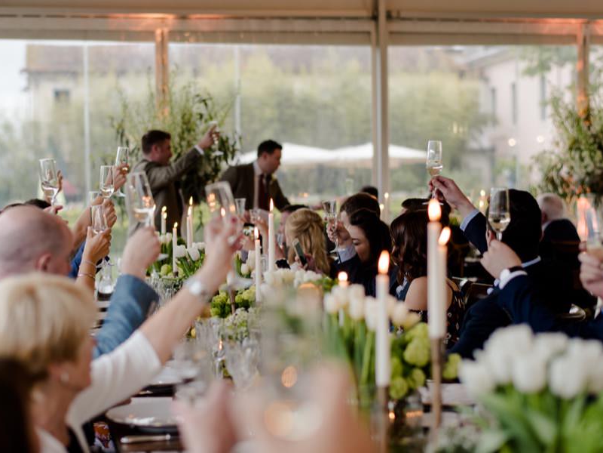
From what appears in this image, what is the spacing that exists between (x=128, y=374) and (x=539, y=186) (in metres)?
8.02

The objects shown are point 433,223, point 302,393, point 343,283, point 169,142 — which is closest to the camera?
point 302,393

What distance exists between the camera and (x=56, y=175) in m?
4.44

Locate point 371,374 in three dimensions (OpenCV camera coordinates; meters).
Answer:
(0.16, 0.35, 2.30)

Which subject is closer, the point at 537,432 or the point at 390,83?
the point at 537,432

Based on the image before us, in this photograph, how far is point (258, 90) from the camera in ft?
33.2

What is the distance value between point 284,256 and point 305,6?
4.75 meters

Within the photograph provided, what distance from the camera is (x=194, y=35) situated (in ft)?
31.8

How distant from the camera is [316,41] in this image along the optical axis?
9.93 metres

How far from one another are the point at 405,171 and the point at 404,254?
628cm

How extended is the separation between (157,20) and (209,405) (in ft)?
27.5

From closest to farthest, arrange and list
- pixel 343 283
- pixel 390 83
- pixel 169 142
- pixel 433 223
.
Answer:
pixel 433 223 < pixel 343 283 < pixel 169 142 < pixel 390 83

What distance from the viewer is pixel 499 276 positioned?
8.94 ft

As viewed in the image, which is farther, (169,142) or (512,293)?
(169,142)

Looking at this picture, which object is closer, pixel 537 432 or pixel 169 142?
pixel 537 432

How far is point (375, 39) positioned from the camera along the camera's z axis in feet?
32.9

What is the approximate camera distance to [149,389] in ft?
10.00

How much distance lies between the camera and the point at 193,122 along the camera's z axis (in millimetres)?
9181

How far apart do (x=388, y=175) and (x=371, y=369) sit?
26.1ft

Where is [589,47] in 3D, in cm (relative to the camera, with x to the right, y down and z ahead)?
(307, -190, 1039)

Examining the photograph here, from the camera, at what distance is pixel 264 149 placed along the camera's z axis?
29.3ft

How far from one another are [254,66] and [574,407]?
8.68 metres

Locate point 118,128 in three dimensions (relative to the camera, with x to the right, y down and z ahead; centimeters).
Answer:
(-175, -94, 930)
